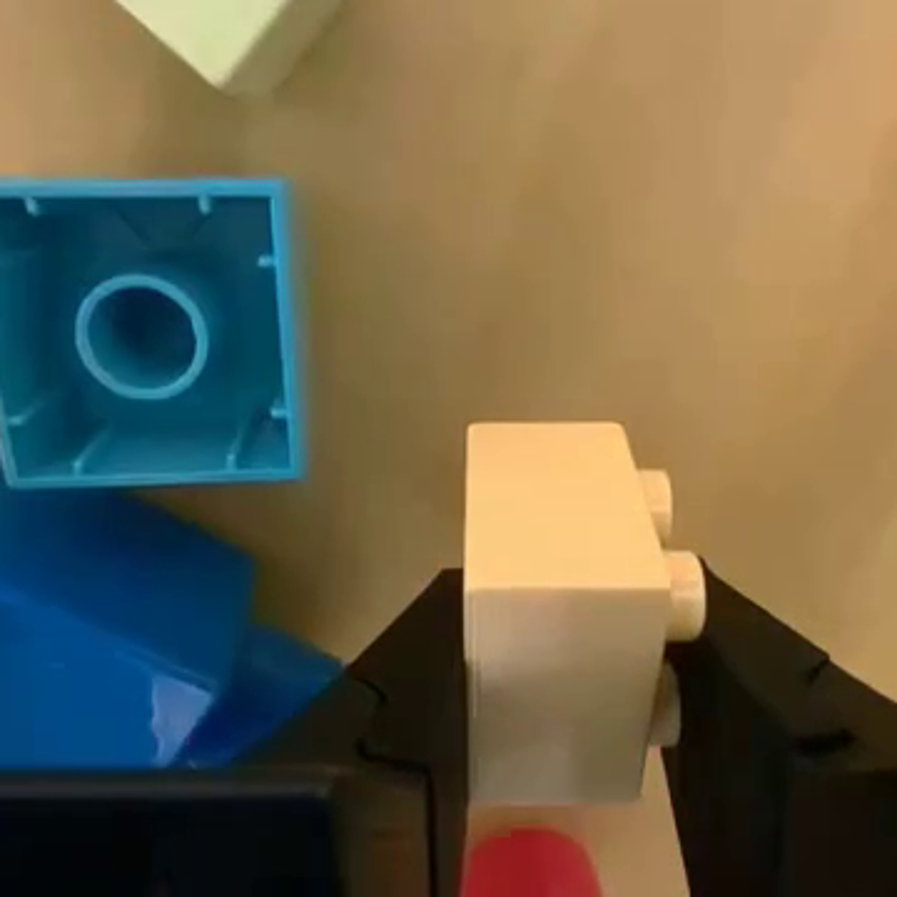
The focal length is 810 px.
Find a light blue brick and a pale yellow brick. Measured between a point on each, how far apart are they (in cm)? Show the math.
Light blue brick: pixel (123, 330), depth ≈ 8.6 cm
Pale yellow brick: pixel (551, 599), depth ≈ 7.4 cm
Gap across the image ≈ 5.2 cm
Depth gap = 8.6 - 7.4 = 1.2 cm
Distance = √(gap across the image² + depth gap²) = √(5.2² + 1.2²) = 5.3 cm
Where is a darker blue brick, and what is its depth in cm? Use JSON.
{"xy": [23, 634], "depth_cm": 8.2}
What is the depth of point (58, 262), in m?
0.082
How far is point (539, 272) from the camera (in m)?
0.108
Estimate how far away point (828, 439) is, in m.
0.124
